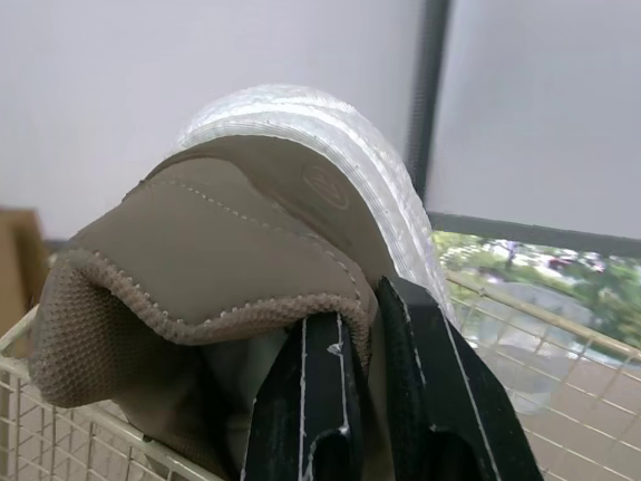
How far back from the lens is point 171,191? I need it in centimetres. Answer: 9.6 cm.
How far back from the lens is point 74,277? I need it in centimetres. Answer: 7.2 cm.
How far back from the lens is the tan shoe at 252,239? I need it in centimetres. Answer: 8.5 cm.
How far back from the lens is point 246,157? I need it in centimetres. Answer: 12.0 cm.
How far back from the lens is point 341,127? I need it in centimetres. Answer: 13.7 cm.
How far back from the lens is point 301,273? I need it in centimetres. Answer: 8.0 cm.
